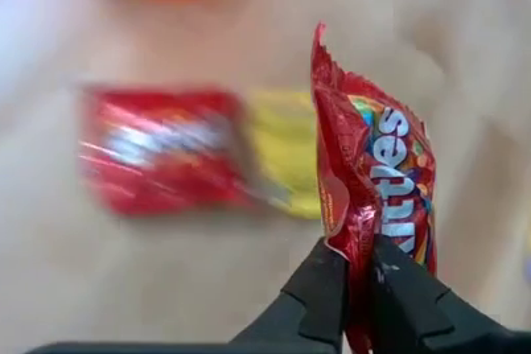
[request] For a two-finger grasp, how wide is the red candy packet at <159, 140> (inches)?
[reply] About 3 in, judging by the image.
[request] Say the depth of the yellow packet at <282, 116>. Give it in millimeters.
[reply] Maybe 239 mm.
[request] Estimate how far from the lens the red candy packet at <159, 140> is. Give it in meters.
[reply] Somewhere near 0.22 m.
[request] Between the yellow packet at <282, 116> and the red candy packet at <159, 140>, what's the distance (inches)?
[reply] My estimate is 3 in.
